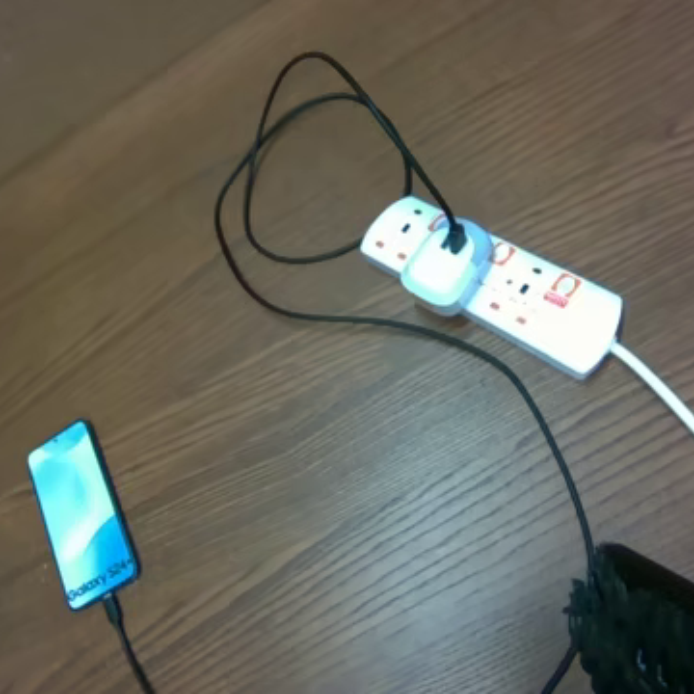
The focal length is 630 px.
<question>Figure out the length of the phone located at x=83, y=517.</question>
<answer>The true length of the phone located at x=83, y=517, not its pixel size, is 15.7 cm.</answer>
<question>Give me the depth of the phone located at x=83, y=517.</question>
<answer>Along the camera's viewing axis, the phone located at x=83, y=517 is 56.8 cm out.</answer>
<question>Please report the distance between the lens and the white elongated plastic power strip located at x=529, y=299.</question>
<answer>The camera is separated from the white elongated plastic power strip located at x=529, y=299 by 47.1 cm.</answer>
